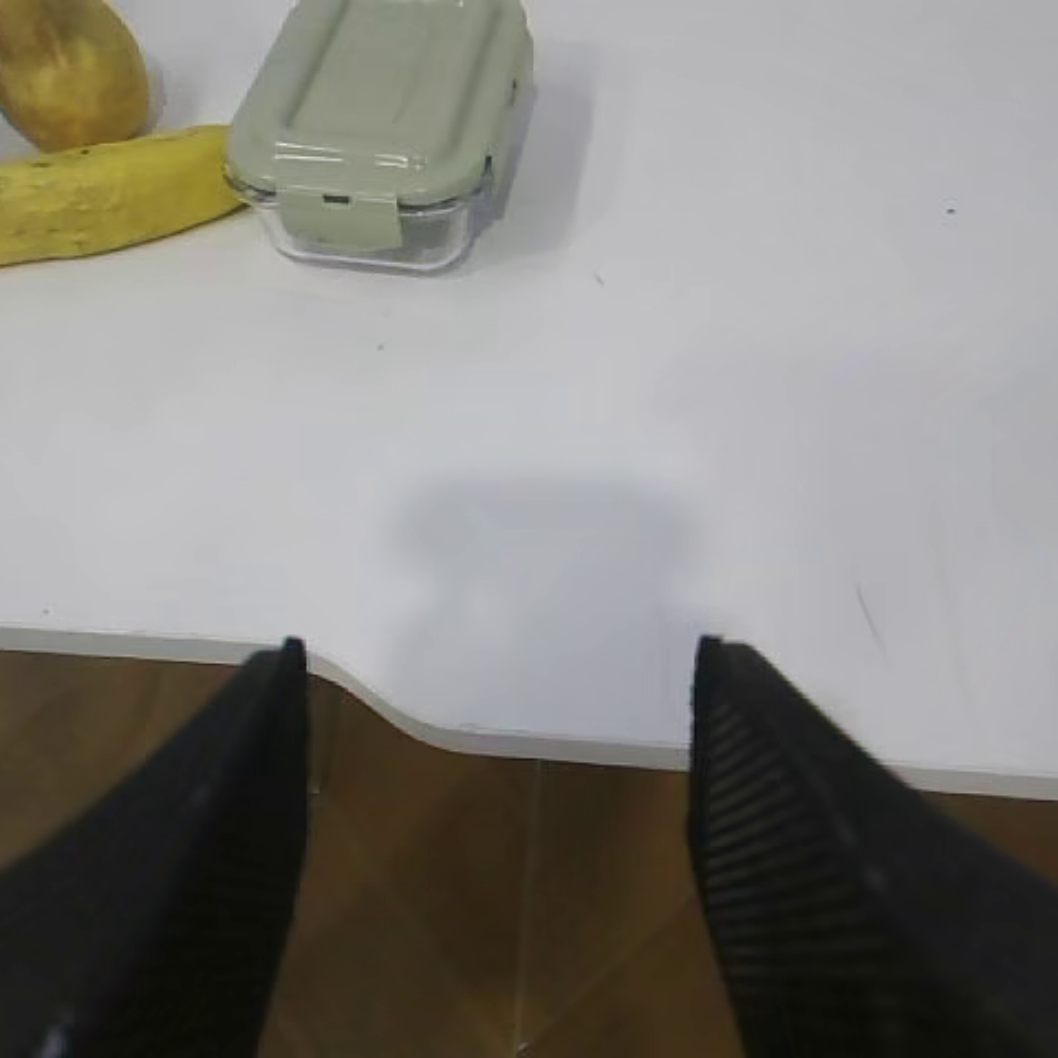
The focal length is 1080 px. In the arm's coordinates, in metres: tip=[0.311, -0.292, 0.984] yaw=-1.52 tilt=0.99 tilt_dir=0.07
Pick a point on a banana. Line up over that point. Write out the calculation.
Banana: at (89, 199)
Going straight down, the gripper lands at: (503, 988)
Offset right in the picture ≈ -0.162 m
Offset up in the picture ≈ 0.297 m
Picture right, in the arm's axes = (cos(yaw), sin(yaw)) = (cos(-1.52), sin(-1.52)) = (0.051, -0.999)
Picture up, in the arm's axes = (-sin(yaw), cos(yaw)) = (0.999, 0.051)
Move = offset right · picture right + offset up · picture up = -0.162 · (0.051, -0.999) + 0.297 · (0.999, 0.051) = (0.288, 0.177) m
Target = tip + move = (0.311, -0.292) + (0.288, 0.177) = (0.599, -0.115) m
Length of the move = √(0.288² + 0.177²) = 0.338 m
Lined up to begin with (within 0.02 m)? 0.338 ≥ 0.02, so no
